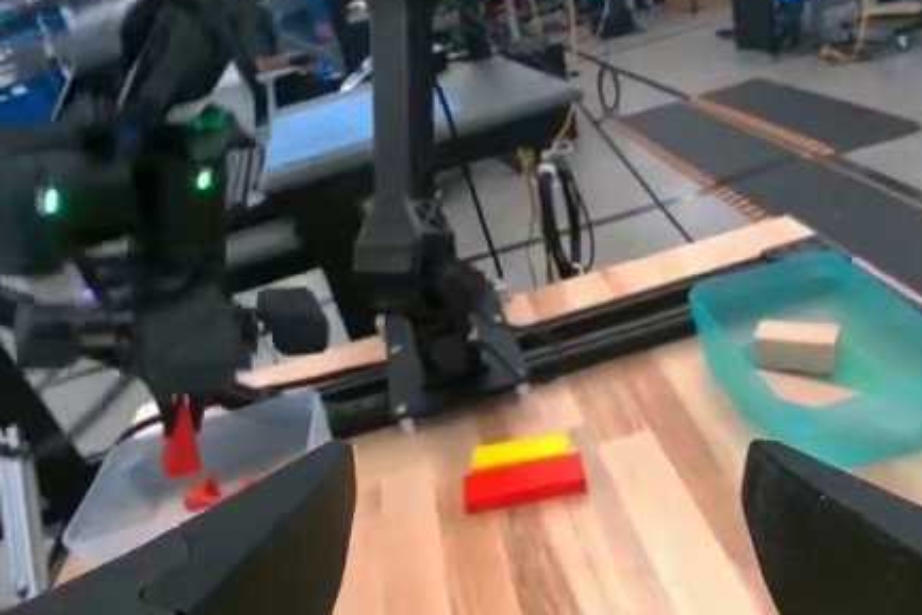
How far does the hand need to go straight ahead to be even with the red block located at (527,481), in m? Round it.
0.35
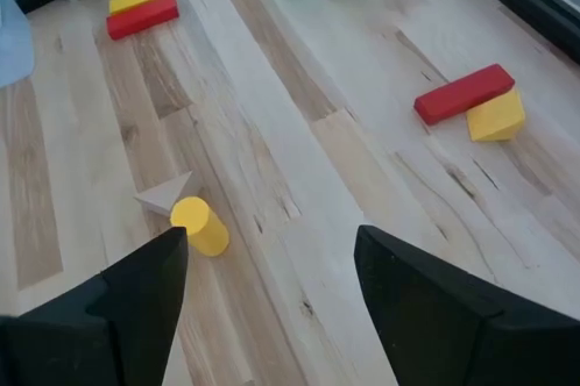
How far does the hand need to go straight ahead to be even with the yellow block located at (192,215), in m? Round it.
0.15
